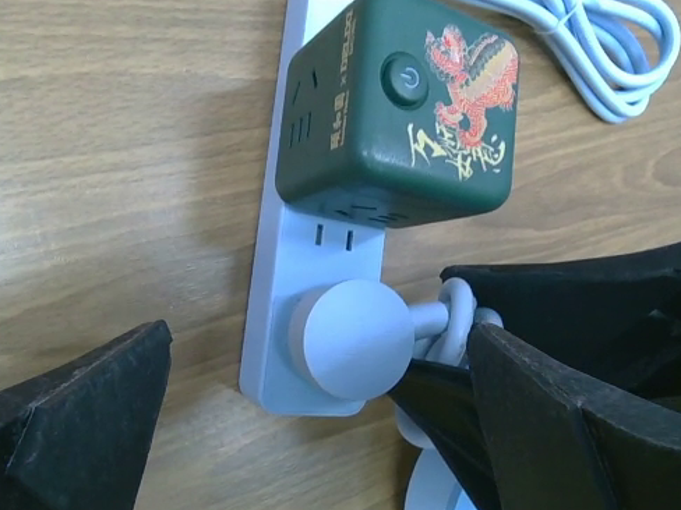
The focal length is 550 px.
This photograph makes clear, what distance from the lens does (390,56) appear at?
0.144 m

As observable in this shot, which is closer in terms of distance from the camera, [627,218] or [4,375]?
[4,375]

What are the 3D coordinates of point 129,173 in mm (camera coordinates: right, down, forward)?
(-74, -29, 192)

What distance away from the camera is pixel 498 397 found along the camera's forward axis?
12.5 cm

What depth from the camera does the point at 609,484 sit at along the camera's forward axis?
73 mm

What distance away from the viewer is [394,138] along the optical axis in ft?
0.472

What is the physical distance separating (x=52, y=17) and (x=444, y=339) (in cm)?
16.8

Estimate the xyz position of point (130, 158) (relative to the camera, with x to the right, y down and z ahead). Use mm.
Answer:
(-74, -34, 192)

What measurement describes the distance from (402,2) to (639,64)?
241mm

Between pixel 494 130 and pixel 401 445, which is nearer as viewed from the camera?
pixel 494 130

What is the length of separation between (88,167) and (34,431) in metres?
0.122

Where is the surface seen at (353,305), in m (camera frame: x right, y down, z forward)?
(0.004, 0.015, 0.162)

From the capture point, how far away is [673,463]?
5.9cm

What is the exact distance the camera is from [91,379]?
0.338 feet

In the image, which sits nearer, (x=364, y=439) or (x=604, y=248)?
(x=364, y=439)

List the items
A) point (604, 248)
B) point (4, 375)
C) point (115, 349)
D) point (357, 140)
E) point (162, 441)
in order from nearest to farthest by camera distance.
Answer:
point (115, 349), point (357, 140), point (4, 375), point (162, 441), point (604, 248)

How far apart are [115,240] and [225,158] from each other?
2.02 inches

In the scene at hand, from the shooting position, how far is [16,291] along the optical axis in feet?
0.566

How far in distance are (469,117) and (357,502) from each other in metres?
0.164

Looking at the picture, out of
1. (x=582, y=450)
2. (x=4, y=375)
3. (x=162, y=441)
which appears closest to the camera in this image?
(x=582, y=450)

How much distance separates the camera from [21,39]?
0.178m

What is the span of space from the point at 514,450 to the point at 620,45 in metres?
0.293

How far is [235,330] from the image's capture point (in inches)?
8.15
